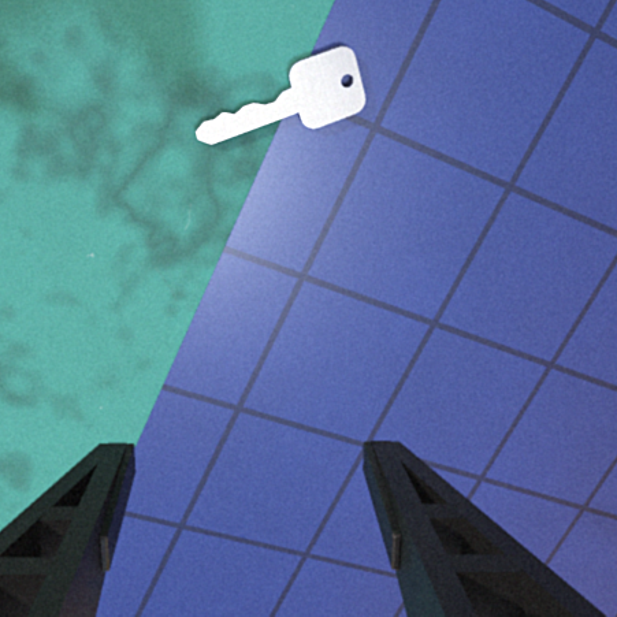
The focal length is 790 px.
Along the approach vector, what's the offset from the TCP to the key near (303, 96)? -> 4.9 inches
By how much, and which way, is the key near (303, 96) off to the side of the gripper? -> 0.6 inches to the right
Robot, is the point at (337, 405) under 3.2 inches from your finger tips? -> No
